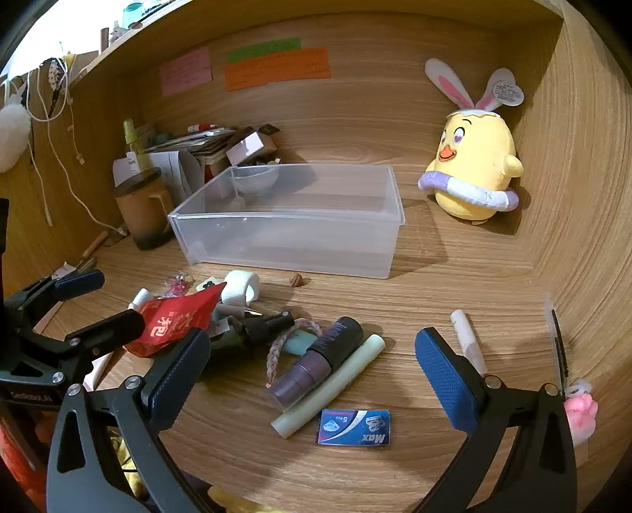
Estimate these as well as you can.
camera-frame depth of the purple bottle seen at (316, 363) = 6.1 inches
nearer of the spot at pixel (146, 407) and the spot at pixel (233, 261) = the spot at pixel (146, 407)
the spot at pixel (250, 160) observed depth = 16.5 inches
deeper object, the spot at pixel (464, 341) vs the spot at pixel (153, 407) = the spot at pixel (464, 341)
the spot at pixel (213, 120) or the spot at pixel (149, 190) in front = the spot at pixel (149, 190)
